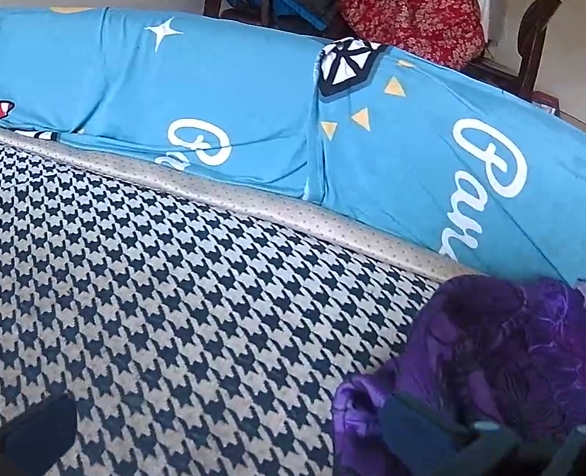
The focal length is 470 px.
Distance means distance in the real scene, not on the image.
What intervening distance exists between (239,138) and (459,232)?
0.242 metres

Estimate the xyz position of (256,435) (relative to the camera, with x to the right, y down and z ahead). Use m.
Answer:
(-0.021, 0.125, 0.279)

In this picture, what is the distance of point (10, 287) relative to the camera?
338mm

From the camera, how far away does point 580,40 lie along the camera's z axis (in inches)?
117.05

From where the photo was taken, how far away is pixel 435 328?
248 millimetres

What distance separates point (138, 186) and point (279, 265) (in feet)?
0.624

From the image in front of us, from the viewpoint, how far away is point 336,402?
0.291 metres

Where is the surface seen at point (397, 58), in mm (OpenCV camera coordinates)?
(109, -182, 446)

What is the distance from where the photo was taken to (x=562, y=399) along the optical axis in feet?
1.070

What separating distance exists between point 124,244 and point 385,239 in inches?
9.53

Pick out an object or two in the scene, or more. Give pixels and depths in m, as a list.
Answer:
- chair (529,42): 1.688 m
- bare houndstooth seat cover (30,263): 0.364 m
- blue printed backrest cover (251,117): 0.475 m
- purple garment (567,358): 0.367 m

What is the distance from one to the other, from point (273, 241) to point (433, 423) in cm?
34.4

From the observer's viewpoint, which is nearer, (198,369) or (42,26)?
(198,369)

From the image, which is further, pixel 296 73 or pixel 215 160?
pixel 215 160

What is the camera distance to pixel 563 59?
3.117 metres

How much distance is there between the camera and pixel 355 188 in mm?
464

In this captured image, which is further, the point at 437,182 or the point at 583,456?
the point at 437,182

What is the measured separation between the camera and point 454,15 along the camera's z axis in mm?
1153
